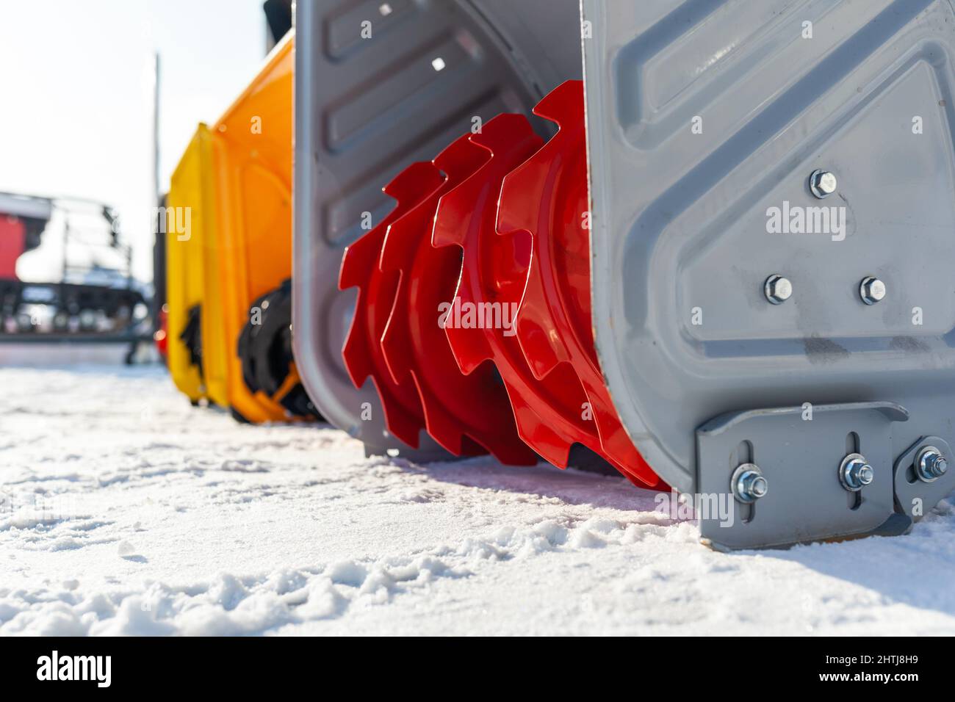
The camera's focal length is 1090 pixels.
camera-nearest of the snow blower at 237,255 and the skid shoe bracket at 799,475 - the skid shoe bracket
depth at the red auger at 488,299 - 0.800 metres
the auger blade at 563,270 depth - 0.739 metres
